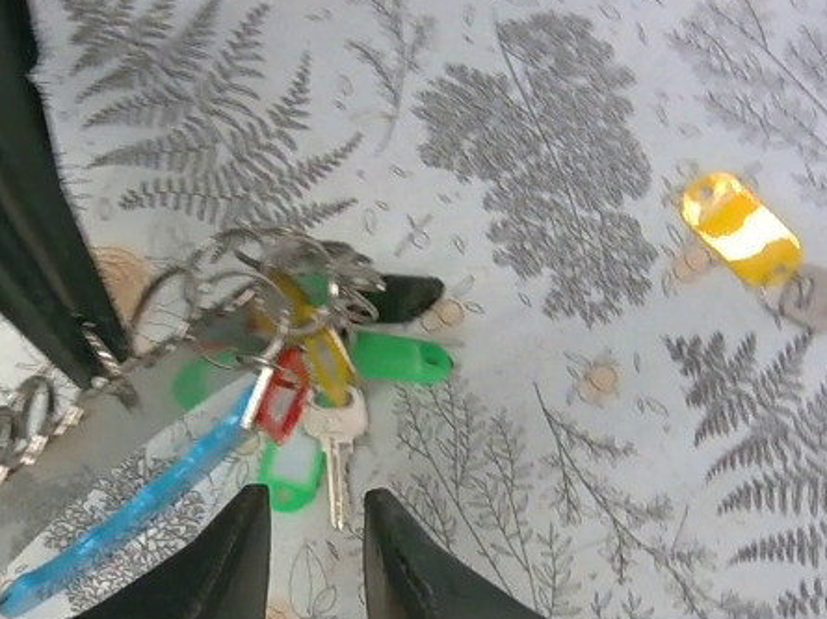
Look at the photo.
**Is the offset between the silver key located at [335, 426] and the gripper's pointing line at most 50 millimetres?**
no

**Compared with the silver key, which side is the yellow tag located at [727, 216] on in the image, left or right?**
right

